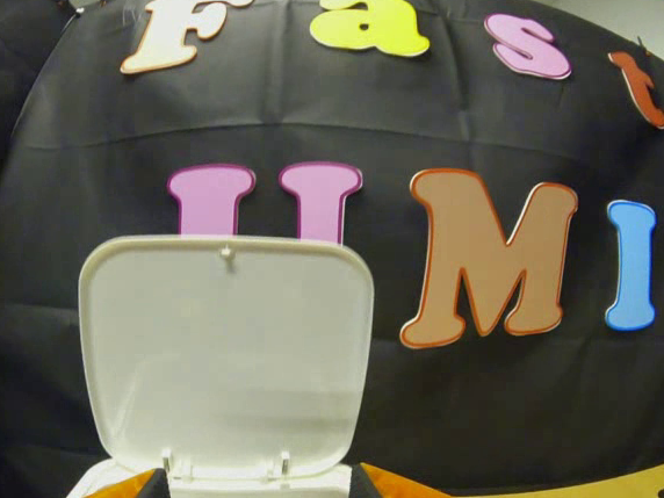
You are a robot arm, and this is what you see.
Ranking the spot at (190,257) and the spot at (223,228) by depth, the farther comes out as the spot at (223,228).
